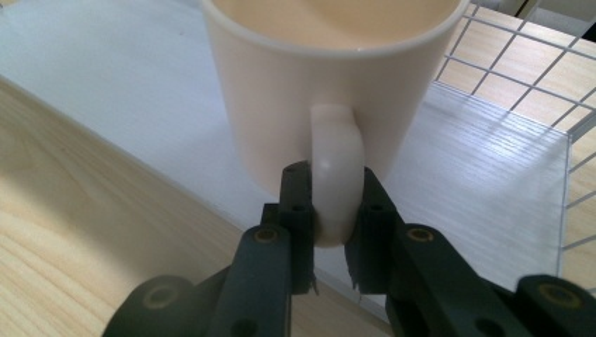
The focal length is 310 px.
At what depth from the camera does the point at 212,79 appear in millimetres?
198

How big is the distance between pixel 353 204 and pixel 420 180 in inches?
4.05

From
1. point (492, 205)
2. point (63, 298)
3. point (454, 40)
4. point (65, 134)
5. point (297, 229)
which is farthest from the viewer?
point (454, 40)

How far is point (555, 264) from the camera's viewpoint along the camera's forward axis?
0.143 m

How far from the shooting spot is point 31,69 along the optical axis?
7.64 inches

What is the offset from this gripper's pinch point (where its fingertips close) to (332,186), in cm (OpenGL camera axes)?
(-0.1, 0.2, 4.0)

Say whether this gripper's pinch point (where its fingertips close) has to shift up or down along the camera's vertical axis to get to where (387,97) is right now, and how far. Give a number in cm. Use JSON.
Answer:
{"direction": "up", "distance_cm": 2.6}

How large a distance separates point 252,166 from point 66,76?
14.8 cm

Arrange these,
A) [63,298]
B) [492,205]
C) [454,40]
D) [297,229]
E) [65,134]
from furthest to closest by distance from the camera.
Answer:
[454,40] > [65,134] > [492,205] > [63,298] > [297,229]

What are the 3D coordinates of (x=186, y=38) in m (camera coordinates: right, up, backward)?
(-0.080, 0.094, -0.220)

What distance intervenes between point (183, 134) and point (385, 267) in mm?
135

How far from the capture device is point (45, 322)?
0.429 ft

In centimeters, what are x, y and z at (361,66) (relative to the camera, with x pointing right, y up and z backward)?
(1.5, 2.4, -7.1)

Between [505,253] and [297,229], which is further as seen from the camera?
[505,253]

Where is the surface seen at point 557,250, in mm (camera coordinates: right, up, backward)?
(126, -40, -147)

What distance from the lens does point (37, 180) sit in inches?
6.61

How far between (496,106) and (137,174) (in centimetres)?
23.0

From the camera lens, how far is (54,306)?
134 mm

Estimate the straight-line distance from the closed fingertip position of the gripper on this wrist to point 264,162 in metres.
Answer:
0.024

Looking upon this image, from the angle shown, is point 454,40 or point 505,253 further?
point 454,40

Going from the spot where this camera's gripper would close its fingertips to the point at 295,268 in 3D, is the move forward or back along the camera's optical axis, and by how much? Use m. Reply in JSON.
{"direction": "back", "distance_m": 0.033}

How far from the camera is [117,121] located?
0.174m

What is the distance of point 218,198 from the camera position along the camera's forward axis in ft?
0.493

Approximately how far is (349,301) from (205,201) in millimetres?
84

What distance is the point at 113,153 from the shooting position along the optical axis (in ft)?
0.592

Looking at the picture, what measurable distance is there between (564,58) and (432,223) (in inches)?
9.16

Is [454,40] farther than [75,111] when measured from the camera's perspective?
Yes
